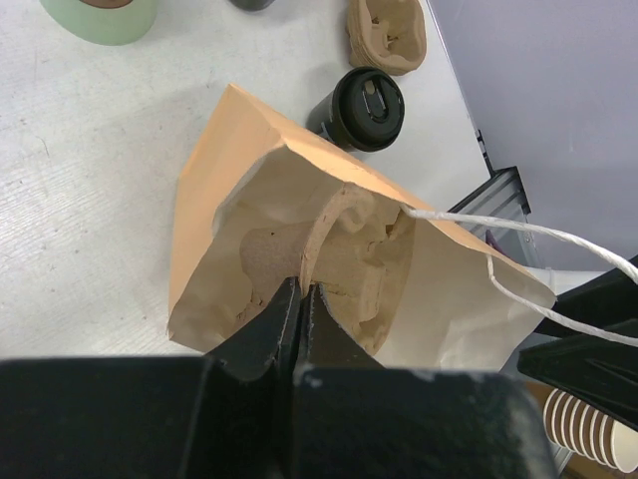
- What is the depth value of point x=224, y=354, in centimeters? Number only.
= 7.9
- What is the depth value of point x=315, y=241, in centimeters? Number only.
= 14.1
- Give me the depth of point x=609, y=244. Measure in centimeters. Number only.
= 63.9
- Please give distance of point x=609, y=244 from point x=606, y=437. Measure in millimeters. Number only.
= 301
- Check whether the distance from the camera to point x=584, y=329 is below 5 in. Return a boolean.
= False
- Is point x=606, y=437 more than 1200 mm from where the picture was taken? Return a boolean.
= False
